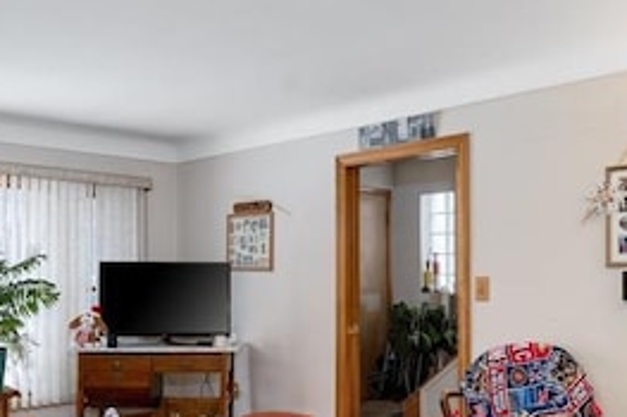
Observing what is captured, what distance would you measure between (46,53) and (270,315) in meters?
2.55

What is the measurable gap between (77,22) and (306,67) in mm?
1227

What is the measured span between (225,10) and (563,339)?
91.9 inches

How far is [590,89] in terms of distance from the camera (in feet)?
11.9

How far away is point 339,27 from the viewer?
10.7 ft

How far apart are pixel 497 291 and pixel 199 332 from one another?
7.67 ft

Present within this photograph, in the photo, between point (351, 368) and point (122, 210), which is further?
point (122, 210)

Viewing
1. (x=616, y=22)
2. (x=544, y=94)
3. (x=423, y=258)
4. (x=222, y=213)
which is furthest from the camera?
(x=423, y=258)

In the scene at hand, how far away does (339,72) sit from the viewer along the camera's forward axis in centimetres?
397

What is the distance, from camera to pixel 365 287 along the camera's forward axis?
6.66 m

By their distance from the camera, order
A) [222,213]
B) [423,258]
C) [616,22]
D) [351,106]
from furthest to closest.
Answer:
[423,258] > [222,213] > [351,106] > [616,22]

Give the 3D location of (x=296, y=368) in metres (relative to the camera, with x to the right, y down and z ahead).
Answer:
(-0.12, 1.18, 5.02)

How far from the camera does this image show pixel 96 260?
18.2 ft

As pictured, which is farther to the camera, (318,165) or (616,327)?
(318,165)

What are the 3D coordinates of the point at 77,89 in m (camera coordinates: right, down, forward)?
(-1.44, -0.71, 4.33)

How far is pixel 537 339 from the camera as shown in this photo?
3.71m

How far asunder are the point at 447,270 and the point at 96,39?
4.29 metres

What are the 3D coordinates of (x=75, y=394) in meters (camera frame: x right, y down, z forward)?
(-1.84, 1.44, 5.27)

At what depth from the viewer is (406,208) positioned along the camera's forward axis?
6949 mm

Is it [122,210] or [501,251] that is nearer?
[501,251]

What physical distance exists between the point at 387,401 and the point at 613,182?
3844mm

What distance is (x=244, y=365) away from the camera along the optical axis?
17.9 ft

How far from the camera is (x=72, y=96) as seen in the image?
451 centimetres
